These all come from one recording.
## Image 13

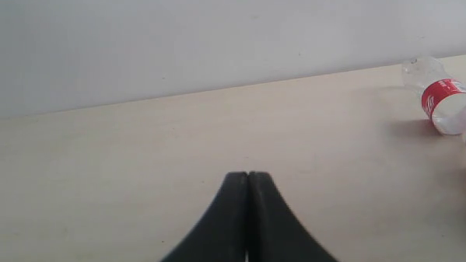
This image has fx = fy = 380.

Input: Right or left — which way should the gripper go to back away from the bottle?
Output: Left
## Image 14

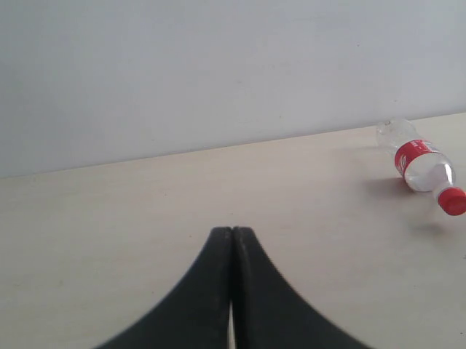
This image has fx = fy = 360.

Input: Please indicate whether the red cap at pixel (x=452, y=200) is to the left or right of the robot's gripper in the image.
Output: Right
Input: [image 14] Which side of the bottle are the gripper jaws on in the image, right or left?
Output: Left
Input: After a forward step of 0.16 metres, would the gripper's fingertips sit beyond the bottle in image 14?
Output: No
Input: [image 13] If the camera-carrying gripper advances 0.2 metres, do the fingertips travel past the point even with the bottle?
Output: No
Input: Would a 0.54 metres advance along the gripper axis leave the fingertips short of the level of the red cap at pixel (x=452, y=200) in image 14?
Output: No
